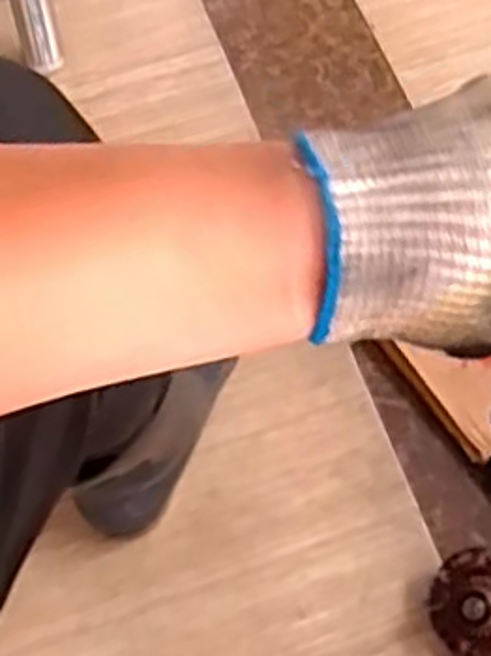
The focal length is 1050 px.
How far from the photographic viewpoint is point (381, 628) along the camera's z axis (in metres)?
0.785

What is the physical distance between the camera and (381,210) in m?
0.279

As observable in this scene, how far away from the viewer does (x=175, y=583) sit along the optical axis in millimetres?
819

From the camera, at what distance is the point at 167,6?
109.8cm

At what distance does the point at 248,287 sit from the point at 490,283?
0.069 m

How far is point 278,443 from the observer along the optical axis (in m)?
0.862

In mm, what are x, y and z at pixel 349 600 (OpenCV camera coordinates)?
(79, 202, 798)

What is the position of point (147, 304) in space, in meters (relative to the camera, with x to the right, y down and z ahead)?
(-0.028, -0.007, 0.305)

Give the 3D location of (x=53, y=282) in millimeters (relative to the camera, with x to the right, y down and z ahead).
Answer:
(-53, -13, 301)

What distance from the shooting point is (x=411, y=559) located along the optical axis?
0.805m

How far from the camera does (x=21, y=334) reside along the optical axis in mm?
306

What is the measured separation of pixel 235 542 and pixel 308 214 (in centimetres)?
57.2

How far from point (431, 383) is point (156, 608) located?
0.276 m

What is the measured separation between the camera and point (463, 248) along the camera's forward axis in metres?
0.274

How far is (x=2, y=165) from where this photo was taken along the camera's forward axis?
0.308 metres
